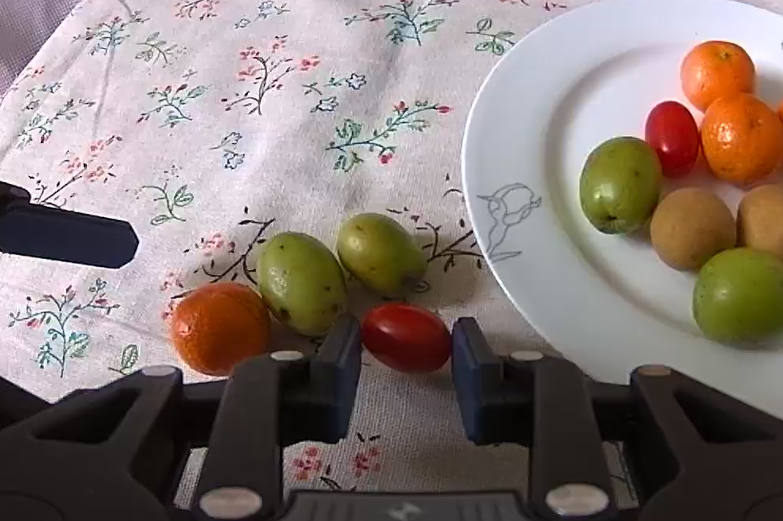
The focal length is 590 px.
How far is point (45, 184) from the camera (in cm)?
26.6
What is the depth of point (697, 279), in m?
0.157
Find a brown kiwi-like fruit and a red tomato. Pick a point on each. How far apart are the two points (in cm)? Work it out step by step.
Brown kiwi-like fruit: at (773, 222), depth ≈ 15.7 cm
Red tomato: at (404, 336), depth ≈ 14.2 cm
Difference in the image plane ≈ 11.8 cm
Depth difference = 15.7 − 14.2 = 1.5 cm
Straight-line distance = √(difference in the image plane² + depth difference²) = √(11.8² + 1.5²) = 11.9 cm
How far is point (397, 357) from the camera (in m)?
0.143
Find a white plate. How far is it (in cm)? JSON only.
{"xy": [584, 80], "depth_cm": 23.5}
